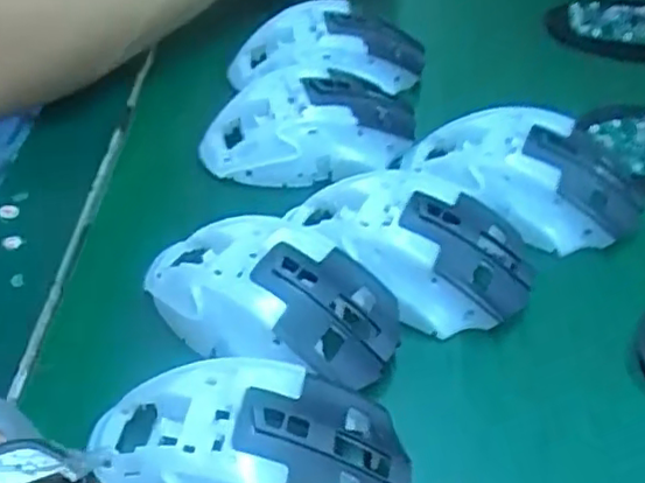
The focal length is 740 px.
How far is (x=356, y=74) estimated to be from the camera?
43.4 centimetres

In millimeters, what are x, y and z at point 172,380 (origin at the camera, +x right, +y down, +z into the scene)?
(-57, 53, 274)

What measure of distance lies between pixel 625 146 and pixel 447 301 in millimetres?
163

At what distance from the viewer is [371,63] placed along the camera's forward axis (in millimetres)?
444

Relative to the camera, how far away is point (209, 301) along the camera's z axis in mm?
305

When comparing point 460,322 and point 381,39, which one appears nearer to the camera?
point 460,322

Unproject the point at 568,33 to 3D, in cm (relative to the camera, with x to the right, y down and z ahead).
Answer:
(16.1, -13.6, 51.0)

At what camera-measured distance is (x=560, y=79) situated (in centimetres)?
50.5

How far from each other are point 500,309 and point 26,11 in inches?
11.80

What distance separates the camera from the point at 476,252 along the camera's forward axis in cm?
33.2

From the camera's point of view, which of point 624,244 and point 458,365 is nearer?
point 458,365

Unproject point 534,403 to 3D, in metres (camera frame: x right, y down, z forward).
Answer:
(0.085, 0.066, 0.304)

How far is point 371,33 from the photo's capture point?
0.448 metres

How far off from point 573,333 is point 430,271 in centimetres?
6.7

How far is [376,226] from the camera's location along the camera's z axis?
0.329 m

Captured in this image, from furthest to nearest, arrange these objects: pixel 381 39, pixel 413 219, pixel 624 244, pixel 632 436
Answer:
1. pixel 381 39
2. pixel 624 244
3. pixel 413 219
4. pixel 632 436

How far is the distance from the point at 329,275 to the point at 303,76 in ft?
0.475

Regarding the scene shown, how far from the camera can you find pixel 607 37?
50.2 cm

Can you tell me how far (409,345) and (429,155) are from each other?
12.6 centimetres

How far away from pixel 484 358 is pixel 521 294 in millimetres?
37

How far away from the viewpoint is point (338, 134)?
0.387 metres

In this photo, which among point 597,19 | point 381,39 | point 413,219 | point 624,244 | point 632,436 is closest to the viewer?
point 632,436
